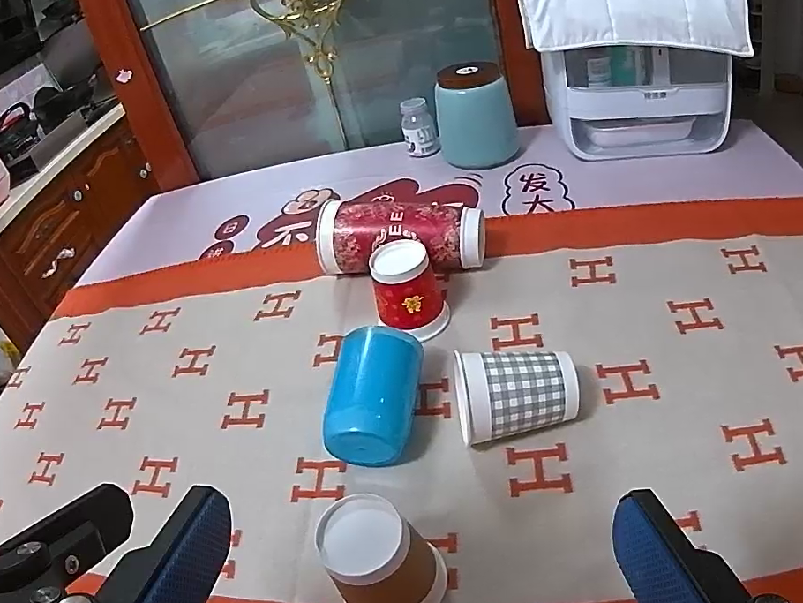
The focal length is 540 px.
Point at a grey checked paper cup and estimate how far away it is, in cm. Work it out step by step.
Location: (518, 399)
Opposite edges: (516, 352), (518, 436)
Size in pixels = √((518 - 516)² + (436 - 352)²) = 84 px
Actual size ≈ 6.8 cm
Depth = focal length · actual size / size in pixels = 540 · 6.8 / 84 = 43.7 cm
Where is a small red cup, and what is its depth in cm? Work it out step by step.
Location: (409, 289)
Opposite edges: (374, 296), (438, 283)
Size in pixels = √((438 - 374)² + (296 - 283)²) = 65 px
Actual size ≈ 6.4 cm
Depth = focal length · actual size / size in pixels = 540 · 6.4 / 65 = 53.2 cm
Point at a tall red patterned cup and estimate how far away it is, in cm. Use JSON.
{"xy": [396, 227], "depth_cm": 58.9}
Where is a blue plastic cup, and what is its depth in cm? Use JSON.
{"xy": [372, 399], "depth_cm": 43.9}
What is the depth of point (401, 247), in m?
0.536
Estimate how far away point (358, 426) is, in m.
0.425
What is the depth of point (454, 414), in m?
0.487
